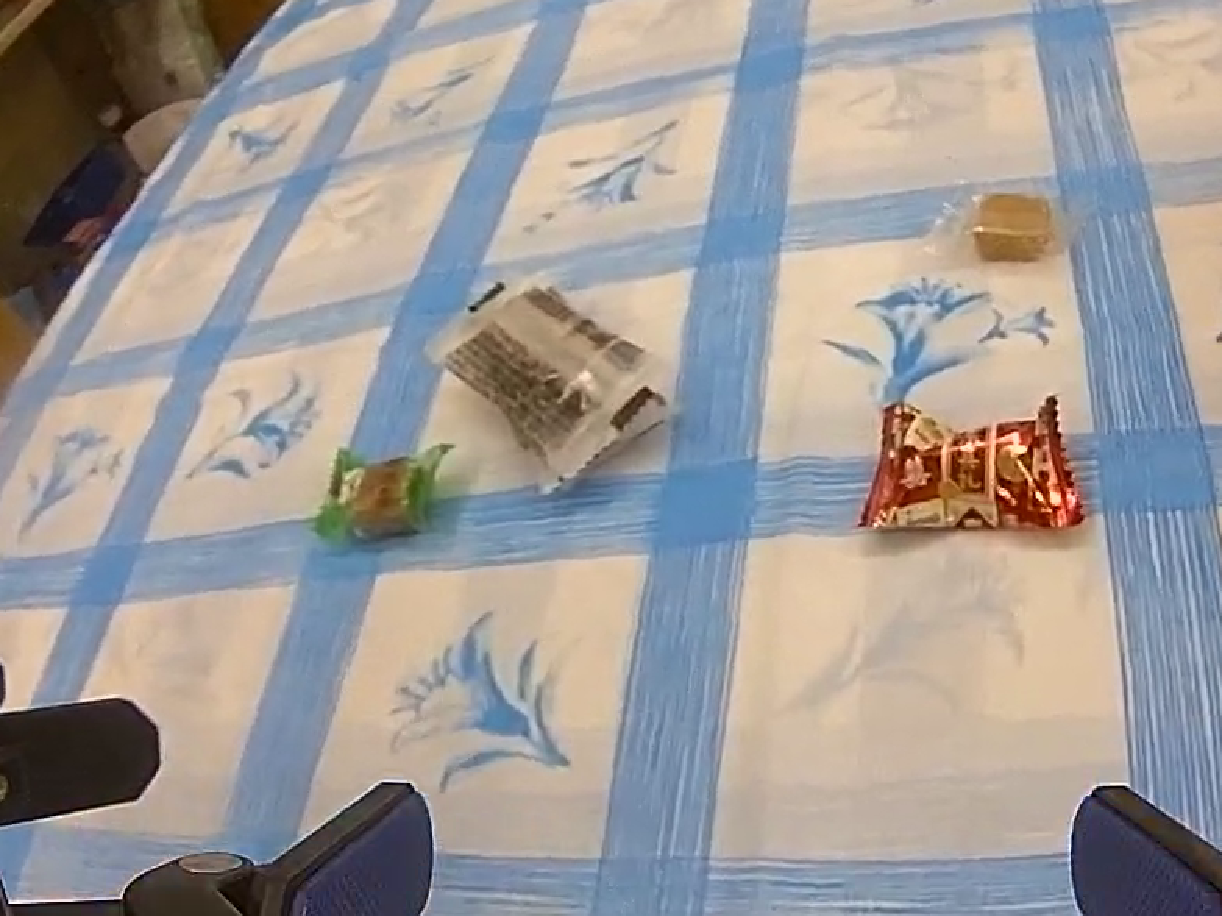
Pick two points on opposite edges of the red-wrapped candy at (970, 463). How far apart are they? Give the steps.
True size ≈ 4.9 cm
Endpoints: (877, 463), (1069, 463)
Size in the image = 1069 - 877 = 192 px
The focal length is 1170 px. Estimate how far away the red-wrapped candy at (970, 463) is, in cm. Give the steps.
Depth = focal length * true size / size in the image = 1170 * 4.9 / 192 = 29.9 cm
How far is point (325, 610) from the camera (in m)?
0.340
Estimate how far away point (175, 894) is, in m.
0.081
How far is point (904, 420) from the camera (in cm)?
29.9
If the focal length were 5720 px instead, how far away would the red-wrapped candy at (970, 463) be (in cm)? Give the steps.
Depth = focal length * true size / size in the image = 5720 * 4.9 / 192 = 146.0 cm
